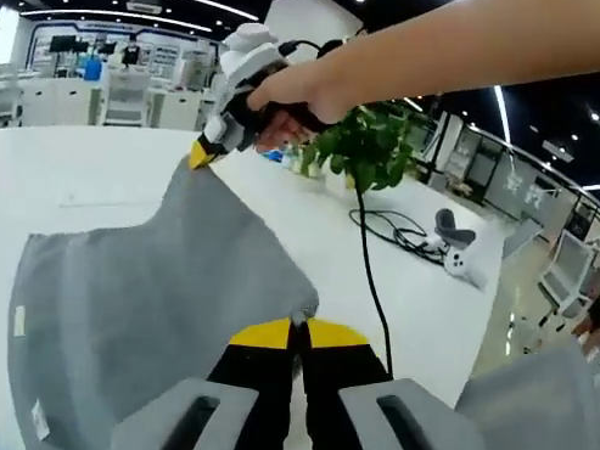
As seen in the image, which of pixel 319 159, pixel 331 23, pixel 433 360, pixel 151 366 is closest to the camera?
pixel 151 366

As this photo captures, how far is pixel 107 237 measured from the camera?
0.297 meters

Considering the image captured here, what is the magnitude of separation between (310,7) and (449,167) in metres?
5.133

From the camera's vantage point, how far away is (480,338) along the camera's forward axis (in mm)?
362

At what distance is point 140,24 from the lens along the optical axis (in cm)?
381.1

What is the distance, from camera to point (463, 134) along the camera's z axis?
5.274 meters

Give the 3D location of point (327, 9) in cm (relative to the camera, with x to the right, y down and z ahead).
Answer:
(34.5, -284.1, 252.1)

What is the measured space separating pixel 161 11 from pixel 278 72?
6740 mm

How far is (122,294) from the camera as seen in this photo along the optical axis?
0.242m

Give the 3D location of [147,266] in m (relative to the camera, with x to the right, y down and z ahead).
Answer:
(-0.195, 0.057, 0.288)

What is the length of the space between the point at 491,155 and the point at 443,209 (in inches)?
235.75

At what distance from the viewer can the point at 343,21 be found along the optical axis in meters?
2.718

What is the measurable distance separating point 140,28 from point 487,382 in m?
7.254

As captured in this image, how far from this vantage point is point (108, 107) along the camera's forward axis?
174.4 cm

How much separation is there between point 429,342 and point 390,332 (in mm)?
72

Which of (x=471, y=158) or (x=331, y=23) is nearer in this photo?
(x=331, y=23)

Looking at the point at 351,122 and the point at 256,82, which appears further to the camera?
the point at 351,122

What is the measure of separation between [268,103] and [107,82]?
2.600 m

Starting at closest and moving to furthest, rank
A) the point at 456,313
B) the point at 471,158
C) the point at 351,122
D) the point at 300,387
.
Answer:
1. the point at 300,387
2. the point at 456,313
3. the point at 351,122
4. the point at 471,158

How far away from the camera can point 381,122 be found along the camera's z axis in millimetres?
688

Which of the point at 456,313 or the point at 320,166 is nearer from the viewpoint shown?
the point at 456,313

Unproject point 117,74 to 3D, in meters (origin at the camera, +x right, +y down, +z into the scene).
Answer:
(-1.770, -1.366, 1.680)

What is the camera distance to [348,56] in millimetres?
191
